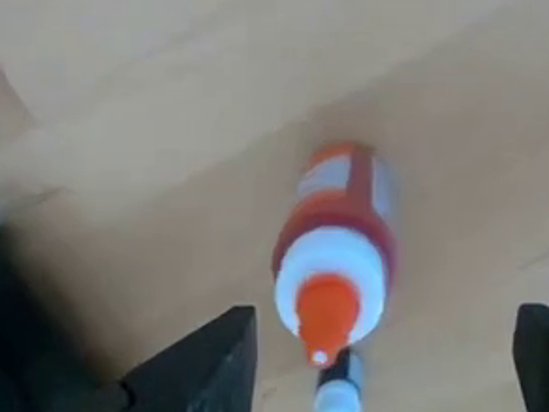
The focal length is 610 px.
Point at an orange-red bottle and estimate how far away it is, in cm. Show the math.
Pixel: (337, 249)
Edges: (273, 254), (395, 254)
Span in the image = 395 - 273 = 122 px
Physical span: about 3.2 cm
Depth = focal length * physical span / span in the image = 610 * 3.2 / 122 = 16.0 cm
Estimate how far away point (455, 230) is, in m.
0.240
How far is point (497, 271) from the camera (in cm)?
24.5
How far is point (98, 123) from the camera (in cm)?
23.0
